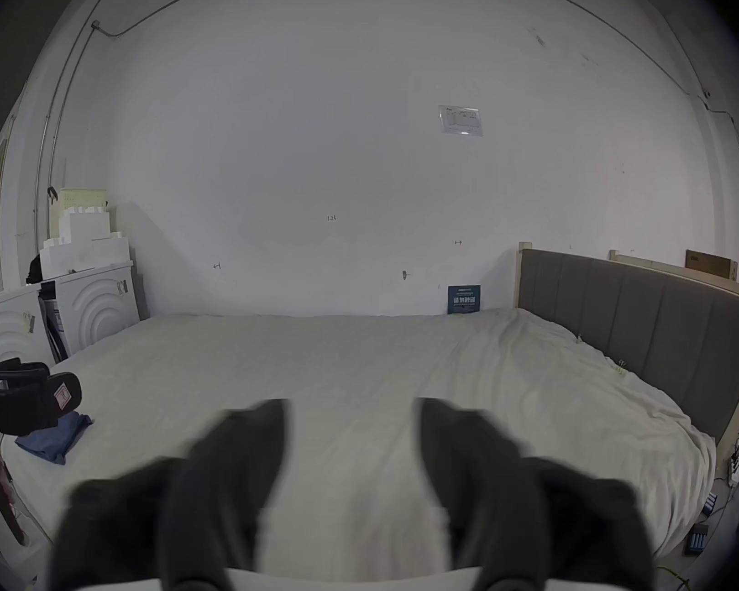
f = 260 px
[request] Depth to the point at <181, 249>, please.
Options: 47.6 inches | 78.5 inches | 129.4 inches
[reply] 47.6 inches
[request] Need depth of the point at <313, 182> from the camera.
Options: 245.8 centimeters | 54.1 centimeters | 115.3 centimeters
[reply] 115.3 centimeters
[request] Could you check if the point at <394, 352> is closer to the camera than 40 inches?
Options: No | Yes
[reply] Yes
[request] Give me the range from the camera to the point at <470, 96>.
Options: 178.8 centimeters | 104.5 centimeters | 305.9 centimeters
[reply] 104.5 centimeters
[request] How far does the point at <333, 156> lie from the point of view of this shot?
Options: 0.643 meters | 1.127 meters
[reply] 1.127 meters
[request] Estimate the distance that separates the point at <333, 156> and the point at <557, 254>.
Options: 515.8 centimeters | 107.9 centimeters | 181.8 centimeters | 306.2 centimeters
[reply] 107.9 centimeters
